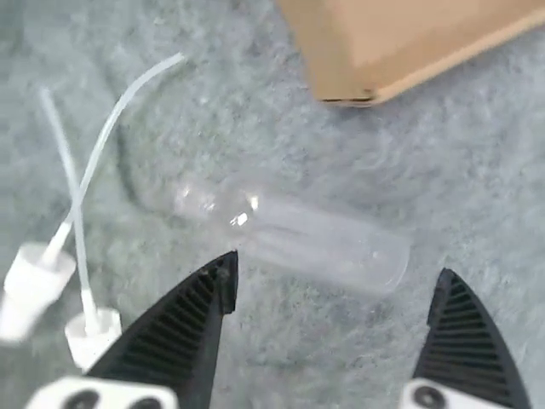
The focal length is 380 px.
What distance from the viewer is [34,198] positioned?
0.563 ft

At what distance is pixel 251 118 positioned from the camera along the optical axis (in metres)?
0.192

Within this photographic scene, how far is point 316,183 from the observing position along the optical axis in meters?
0.209

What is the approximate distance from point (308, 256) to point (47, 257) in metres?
0.128

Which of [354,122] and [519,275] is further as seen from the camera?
[519,275]

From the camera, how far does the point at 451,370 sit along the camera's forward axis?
3.28 inches

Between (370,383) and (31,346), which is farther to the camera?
(370,383)

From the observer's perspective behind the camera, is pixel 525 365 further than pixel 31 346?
Yes

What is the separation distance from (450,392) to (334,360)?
0.178m

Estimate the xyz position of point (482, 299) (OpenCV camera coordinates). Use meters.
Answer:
(0.137, 0.064, 0.262)

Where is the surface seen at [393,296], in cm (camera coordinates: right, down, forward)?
(7.1, 5.8, 24.1)

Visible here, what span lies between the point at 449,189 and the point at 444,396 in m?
0.180

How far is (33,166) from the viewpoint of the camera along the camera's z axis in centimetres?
16.9

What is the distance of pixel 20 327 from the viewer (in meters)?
0.173

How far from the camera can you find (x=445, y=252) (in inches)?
9.60

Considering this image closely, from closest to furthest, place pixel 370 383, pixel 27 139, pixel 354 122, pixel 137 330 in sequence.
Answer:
pixel 137 330 < pixel 27 139 < pixel 354 122 < pixel 370 383

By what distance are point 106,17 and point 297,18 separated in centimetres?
8.2

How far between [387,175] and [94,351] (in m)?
0.175

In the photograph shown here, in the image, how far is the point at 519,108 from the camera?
0.235m

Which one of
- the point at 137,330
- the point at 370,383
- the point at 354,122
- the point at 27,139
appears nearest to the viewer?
the point at 137,330

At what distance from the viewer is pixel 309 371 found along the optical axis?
238 millimetres

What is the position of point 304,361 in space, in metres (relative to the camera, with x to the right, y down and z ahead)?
(0.014, 0.096, 0.235)

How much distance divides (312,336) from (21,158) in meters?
0.178
